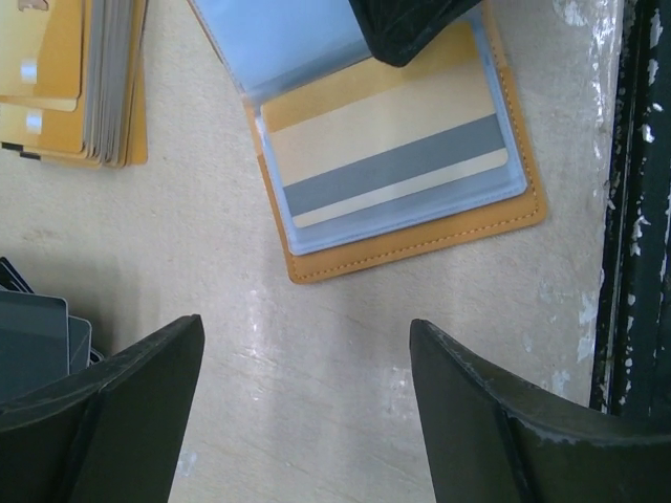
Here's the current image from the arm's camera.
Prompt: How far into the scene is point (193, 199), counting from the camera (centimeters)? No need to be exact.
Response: 21 cm

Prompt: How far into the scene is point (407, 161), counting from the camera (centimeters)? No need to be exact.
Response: 17 cm

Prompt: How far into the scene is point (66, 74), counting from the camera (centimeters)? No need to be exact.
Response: 18 cm

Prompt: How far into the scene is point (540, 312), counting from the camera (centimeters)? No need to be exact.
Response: 17 cm

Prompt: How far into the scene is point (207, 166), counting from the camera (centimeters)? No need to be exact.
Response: 20 cm

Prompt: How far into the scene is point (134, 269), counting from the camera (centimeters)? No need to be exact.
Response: 22 cm

